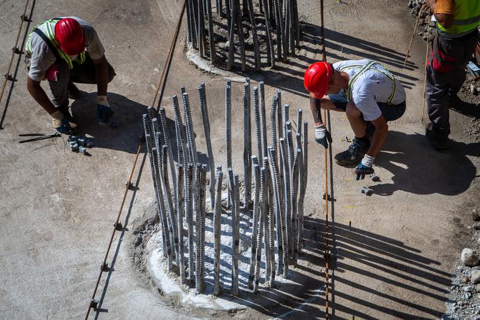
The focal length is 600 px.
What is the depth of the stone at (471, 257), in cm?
641.4
